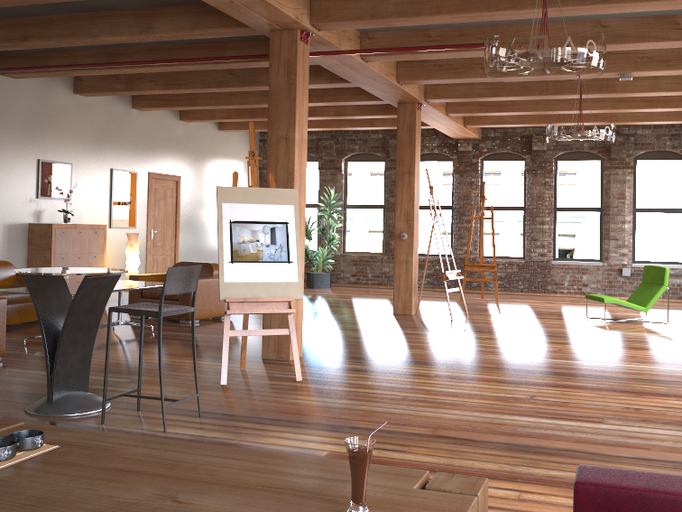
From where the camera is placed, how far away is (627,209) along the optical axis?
15.1 m

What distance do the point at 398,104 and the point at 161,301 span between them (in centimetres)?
741

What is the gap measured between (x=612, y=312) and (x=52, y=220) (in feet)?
28.0

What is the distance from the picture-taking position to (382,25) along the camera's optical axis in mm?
7298

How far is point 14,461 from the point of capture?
2.35 meters

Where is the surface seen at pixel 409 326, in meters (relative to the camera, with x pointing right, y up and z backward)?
(0.87, -0.90, -10.28)

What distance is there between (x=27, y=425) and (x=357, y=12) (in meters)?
5.32

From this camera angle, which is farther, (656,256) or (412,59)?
(656,256)

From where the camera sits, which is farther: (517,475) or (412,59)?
(412,59)

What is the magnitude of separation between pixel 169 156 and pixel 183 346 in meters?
6.72

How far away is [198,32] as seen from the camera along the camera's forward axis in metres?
7.77

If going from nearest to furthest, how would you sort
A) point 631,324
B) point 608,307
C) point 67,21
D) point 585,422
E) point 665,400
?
point 585,422 → point 665,400 → point 67,21 → point 631,324 → point 608,307

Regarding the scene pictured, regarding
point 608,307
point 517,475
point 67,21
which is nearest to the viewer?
point 517,475

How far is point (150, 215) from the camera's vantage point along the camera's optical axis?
541 inches

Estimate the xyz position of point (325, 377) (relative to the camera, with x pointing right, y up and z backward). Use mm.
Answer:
(-129, -1003, -6682)

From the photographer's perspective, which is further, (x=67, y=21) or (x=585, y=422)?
(x=67, y=21)

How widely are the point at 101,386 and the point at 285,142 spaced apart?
8.90 feet

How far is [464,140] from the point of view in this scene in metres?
15.9

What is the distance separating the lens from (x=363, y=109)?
13.3m

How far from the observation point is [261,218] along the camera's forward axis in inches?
263

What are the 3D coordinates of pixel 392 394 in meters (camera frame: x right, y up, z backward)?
(0.39, -1.04, -6.08)

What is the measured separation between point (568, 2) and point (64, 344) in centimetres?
473

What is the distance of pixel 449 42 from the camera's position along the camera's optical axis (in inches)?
328
